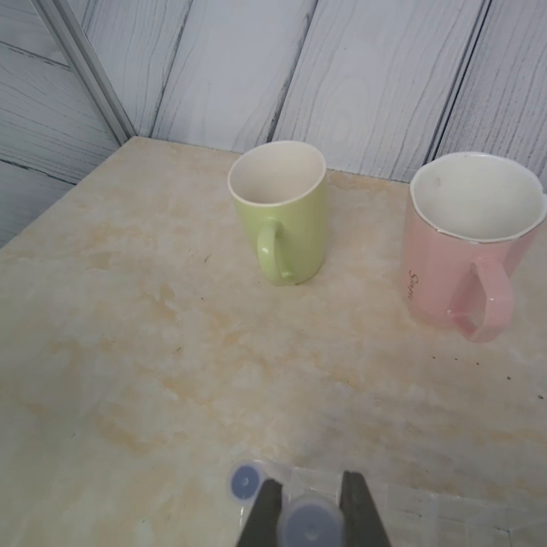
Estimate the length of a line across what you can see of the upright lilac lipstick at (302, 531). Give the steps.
Physical span ≈ 1.5 cm
Endpoints: (276, 531), (344, 531)
Apparent span = 344 - 276 = 68 px
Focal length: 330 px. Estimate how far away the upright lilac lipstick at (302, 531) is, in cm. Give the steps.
Depth = focal length * physical span / apparent span = 330 * 1.5 / 68 = 7.3 cm
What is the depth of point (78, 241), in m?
0.41
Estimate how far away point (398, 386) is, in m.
0.26
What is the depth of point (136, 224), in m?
0.41
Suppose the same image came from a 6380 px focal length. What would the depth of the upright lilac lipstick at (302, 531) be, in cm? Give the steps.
Depth = focal length * physical span / apparent span = 6380 * 1.5 / 68 = 140.7 cm
